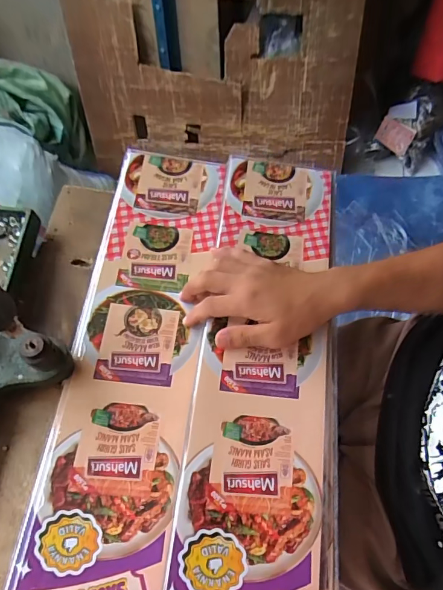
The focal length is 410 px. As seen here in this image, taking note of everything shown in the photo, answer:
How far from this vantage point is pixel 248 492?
348 mm

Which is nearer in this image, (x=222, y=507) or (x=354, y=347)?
(x=222, y=507)

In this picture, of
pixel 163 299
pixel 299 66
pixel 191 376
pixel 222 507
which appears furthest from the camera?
pixel 299 66

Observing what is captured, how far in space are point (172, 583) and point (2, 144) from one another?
4.261 ft

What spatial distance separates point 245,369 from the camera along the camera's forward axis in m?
0.41

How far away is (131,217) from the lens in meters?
0.54

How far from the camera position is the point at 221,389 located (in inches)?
15.85

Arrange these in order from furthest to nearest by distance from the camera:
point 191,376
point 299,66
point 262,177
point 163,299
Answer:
point 299,66, point 262,177, point 163,299, point 191,376

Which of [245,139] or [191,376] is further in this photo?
[245,139]

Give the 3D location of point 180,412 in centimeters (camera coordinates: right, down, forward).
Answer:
(-4.1, 12.2, 40.6)

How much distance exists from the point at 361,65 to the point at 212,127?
61.0 cm

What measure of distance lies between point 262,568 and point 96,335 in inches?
11.38

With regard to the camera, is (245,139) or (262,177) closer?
(262,177)

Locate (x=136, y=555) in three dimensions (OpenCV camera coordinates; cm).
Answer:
(-7.8, 23.8, 34.3)

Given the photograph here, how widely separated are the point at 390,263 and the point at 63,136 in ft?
4.17

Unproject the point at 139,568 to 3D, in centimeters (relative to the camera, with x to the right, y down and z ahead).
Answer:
(-7.4, 24.7, 33.7)

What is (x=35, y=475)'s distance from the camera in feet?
1.27

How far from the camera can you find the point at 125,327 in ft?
1.53

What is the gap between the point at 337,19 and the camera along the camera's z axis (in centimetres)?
136.3

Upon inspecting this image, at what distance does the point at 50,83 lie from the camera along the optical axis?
1482 mm

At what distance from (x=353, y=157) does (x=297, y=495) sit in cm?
144.8

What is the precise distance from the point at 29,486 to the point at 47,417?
6.7 cm

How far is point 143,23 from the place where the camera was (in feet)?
4.52
